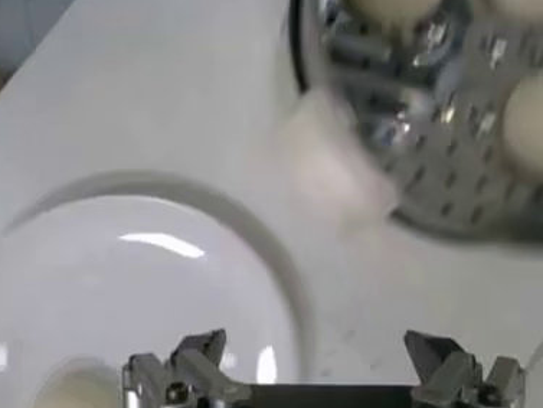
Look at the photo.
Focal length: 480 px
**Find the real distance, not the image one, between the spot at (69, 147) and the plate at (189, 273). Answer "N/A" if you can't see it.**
about 15.9 cm

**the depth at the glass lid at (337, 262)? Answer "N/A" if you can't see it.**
N/A

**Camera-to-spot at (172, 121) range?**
about 46.5 cm

